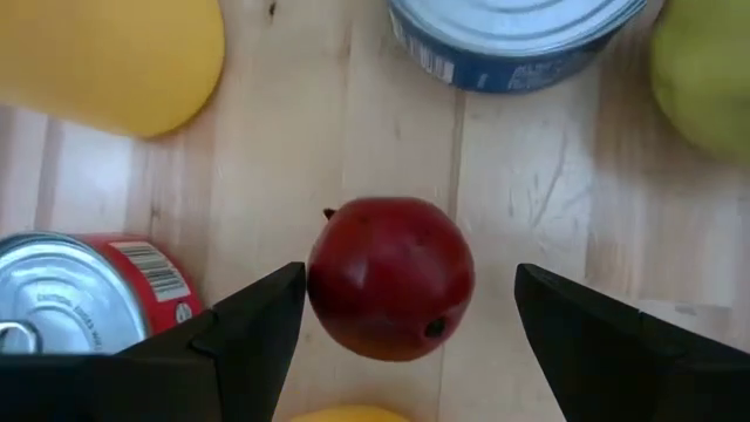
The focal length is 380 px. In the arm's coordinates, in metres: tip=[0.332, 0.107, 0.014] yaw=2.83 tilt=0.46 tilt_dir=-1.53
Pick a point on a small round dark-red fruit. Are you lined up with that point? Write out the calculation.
Small round dark-red fruit: pixel (390, 277)
Spot straight below the gripper: (412, 278)
Error right in the image ≈ -0.004 m
Error up in the image ≈ 0.002 m
Image right, in the arm's axes = (cos(yaw), sin(yaw)) = (cos(2.83), sin(2.83)) = (-0.952, 0.307)
Image up, in the arm's axes = (-sin(yaw), cos(yaw)) = (-0.307, -0.952)
Move = error right × image right + error up × image up = -0.004 × (-0.952, 0.307) + 0.002 × (-0.307, -0.952) = (0.003, -0.003) m
New position = tip + move = (0.332, 0.107) + (0.003, -0.003) = (0.335, 0.104) m
Length of the move = √(0.003² + (-0.003)²) = 0.004 m
Lined up (within 0.02 m)? 0.004 < 0.02, so yes
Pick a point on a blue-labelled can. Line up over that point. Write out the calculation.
Blue-labelled can: pixel (516, 41)
Spot straight below the gripper: (412, 278)
Error right in the image ≈ 0.029 m
Error up in the image ≈ 0.065 m
Image right, in the arm's axes = (cos(yaw), sin(yaw)) = (cos(2.83), sin(2.83)) = (-0.952, 0.307)
Image up, in the arm's axes = (-sin(yaw), cos(yaw)) = (-0.307, -0.952)
Move = error right × image right + error up × image up = 0.029 × (-0.952, 0.307) + 0.065 × (-0.307, -0.952) = (-0.048, -0.053) m
New position = tip + move = (0.332, 0.107) + (-0.048, -0.053) = (0.284, 0.054) m
Length of the move = √((-0.048)² + (-0.053)²) = 0.072 m
Already lined up (within 0.02 m)? 0.072 ≥ 0.02, so no
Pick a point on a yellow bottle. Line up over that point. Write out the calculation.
Yellow bottle: pixel (111, 59)
Spot straight below the gripper: (412, 278)
Error right in the image ≈ -0.084 m
Error up in the image ≈ 0.063 m
Image right, in the arm's axes = (cos(yaw), sin(yaw)) = (cos(2.83), sin(2.83)) = (-0.952, 0.307)
Image up, in the arm's axes = (-sin(yaw), cos(yaw)) = (-0.307, -0.952)
Move = error right × image right + error up × image up = -0.084 × (-0.952, 0.307) + 0.063 × (-0.307, -0.952) = (0.061, -0.086) m
New position = tip + move = (0.332, 0.107) + (0.061, -0.086) = (0.393, 0.021) m
Length of the move = √(0.061² + (-0.086)²) = 0.105 m
Already lined up (within 0.02 m)? 0.105 ≥ 0.02, so no
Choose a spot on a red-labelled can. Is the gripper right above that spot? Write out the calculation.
Red-labelled can: pixel (70, 305)
Spot straight below the gripper: (412, 278)
Error right in the image ≈ -0.113 m
Error up in the image ≈ -0.010 m
Image right, in the arm's axes = (cos(yaw), sin(yaw)) = (cos(2.83), sin(2.83)) = (-0.952, 0.307)
Image up, in the arm's axes = (-sin(yaw), cos(yaw)) = (-0.307, -0.952)
Move = error right × image right + error up × image up = -0.113 × (-0.952, 0.307) + (-0.010) × (-0.307, -0.952) = (0.111, -0.025) m
New position = tip + move = (0.332, 0.107) + (0.111, -0.025) = (0.443, 0.082) m
Length of the move = √(0.111² + (-0.025)²) = 0.114 m
Lined up (within 0.02 m)? 0.114 ≥ 0.02, so no
